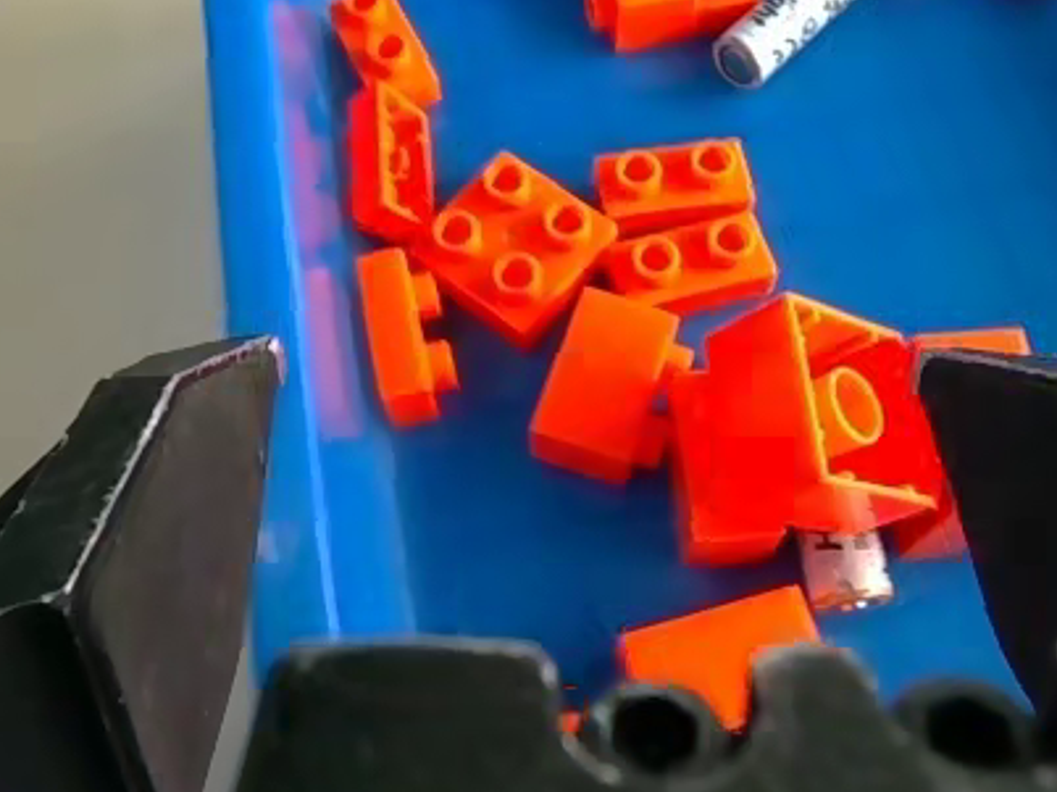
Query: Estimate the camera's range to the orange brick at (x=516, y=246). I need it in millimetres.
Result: 198 millimetres.
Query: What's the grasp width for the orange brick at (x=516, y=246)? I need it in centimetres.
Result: 3.1 centimetres.
